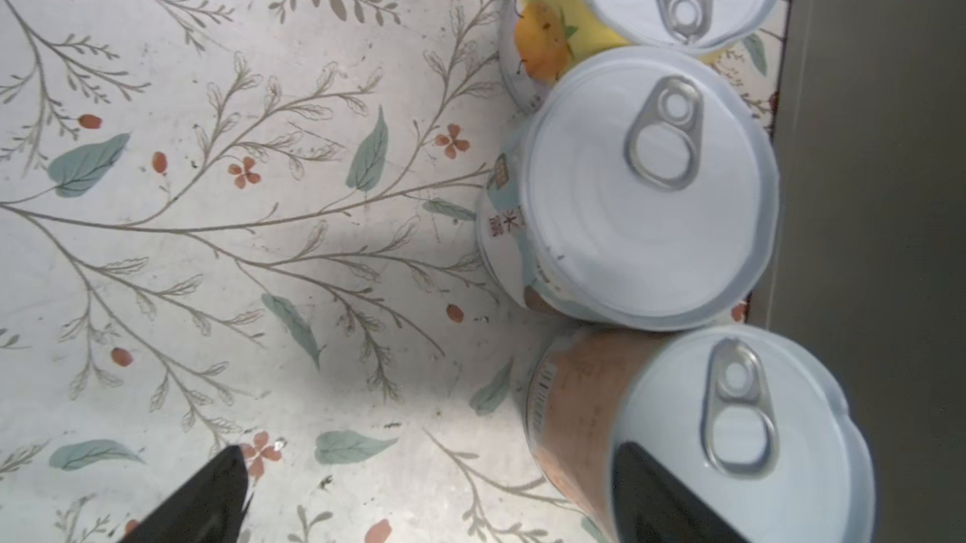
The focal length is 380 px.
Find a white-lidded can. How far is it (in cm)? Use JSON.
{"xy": [628, 209], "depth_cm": 10.4}
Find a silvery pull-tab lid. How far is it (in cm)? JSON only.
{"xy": [684, 1], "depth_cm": 11.4}
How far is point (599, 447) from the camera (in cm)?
10.2
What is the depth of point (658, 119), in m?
0.108
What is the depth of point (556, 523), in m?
0.153
